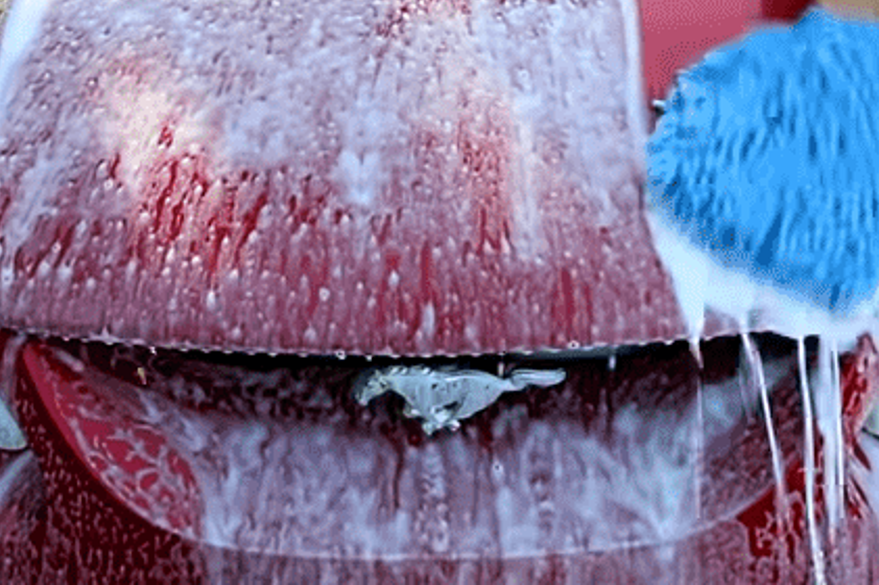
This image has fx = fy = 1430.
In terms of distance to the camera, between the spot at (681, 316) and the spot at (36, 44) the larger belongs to the spot at (36, 44).
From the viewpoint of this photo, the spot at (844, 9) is 122.2 centimetres away.
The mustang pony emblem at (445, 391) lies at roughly 112.4 centimetres from the camera.
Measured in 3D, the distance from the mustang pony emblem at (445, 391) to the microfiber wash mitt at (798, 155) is 34.6 centimetres.
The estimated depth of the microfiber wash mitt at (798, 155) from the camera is 116.9 centimetres.
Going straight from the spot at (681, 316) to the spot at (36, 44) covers 61.9 centimetres.
